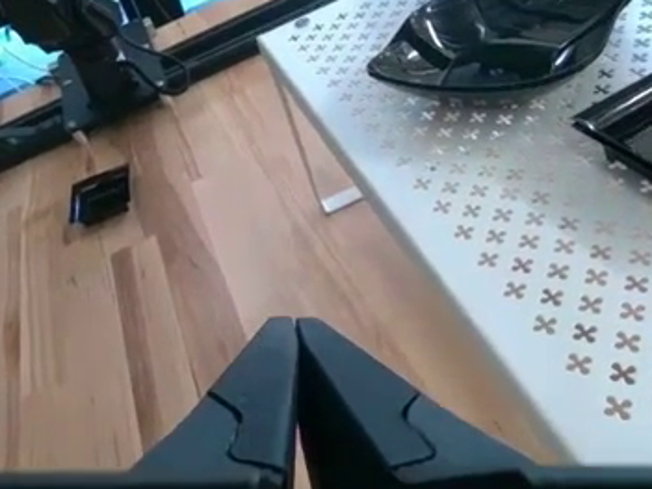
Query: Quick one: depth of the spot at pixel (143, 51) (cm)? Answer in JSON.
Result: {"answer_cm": 67.9}
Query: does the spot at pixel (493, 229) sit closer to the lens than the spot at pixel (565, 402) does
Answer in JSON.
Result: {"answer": false}
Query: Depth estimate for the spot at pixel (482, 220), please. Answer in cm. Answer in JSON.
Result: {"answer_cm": 23.7}
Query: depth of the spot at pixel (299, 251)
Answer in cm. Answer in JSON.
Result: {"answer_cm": 46.1}
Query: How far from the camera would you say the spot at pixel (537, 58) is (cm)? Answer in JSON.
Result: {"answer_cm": 26.2}
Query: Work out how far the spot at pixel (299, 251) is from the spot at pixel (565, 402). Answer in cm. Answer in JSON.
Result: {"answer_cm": 29.5}
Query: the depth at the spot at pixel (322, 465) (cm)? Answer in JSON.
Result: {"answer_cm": 8.7}
